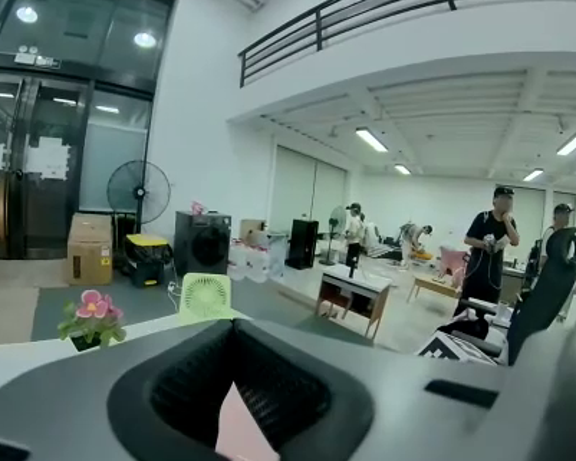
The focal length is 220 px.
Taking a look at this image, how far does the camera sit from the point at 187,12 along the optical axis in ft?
8.057

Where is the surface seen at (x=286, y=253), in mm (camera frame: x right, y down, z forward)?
(-27, 552, 5301)

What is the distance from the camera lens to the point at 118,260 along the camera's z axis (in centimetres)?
240.7

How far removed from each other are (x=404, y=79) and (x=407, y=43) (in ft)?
1.229

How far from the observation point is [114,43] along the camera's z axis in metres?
1.961

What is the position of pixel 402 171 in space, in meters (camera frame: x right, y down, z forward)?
(3.629, -1.752, 6.609)

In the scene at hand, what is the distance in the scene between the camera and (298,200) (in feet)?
18.080

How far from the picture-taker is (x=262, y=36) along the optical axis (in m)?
3.191

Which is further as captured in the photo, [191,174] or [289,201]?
[289,201]

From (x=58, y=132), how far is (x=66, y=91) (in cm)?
63.8

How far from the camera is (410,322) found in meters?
2.987

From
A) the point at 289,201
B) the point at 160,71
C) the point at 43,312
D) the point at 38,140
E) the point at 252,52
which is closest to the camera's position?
the point at 43,312

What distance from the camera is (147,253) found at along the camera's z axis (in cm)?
206.6

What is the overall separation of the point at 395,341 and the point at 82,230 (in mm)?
3981

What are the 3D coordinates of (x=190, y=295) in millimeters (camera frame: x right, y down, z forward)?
(-258, 182, 544)

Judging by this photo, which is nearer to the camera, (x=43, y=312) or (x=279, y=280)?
(x=43, y=312)

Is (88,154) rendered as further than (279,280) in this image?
No

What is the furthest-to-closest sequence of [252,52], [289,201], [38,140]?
[289,201], [252,52], [38,140]

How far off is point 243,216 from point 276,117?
2.072 m

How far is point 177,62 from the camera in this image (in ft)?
8.555

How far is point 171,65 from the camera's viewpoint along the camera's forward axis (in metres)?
2.555

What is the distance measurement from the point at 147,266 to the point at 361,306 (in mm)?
2401

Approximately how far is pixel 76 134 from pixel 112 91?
875 mm
